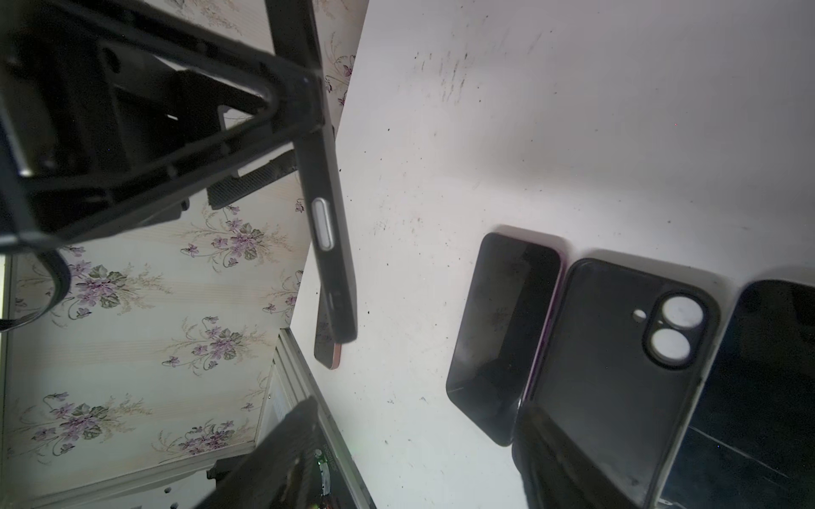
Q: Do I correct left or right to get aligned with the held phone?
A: Pretty sure it's left.
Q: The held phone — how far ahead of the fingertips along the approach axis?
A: 3.7 centimeters from the fingertips.
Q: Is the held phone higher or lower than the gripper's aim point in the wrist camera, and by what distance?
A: 4.6 centimeters up relative to the gripper axis.
